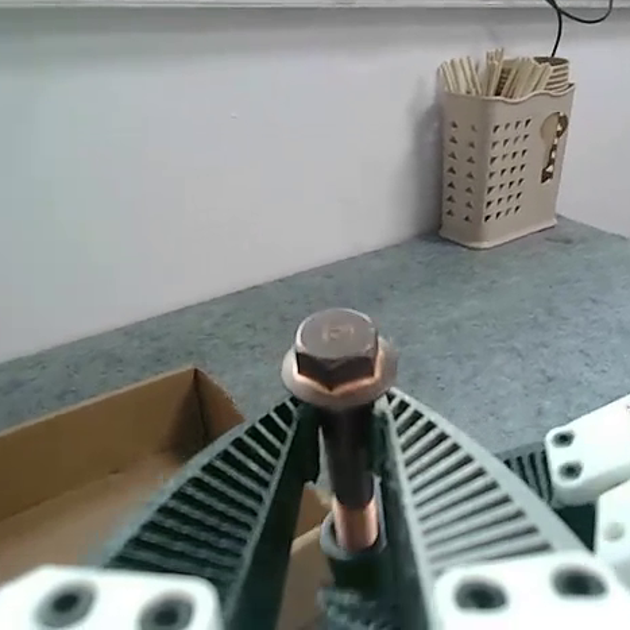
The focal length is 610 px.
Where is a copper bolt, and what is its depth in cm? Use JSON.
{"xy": [337, 354], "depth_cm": 10.4}
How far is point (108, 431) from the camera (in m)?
0.333
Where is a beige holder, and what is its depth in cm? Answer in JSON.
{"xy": [503, 153], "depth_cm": 61.5}
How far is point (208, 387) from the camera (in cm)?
36.0
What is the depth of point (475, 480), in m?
0.094
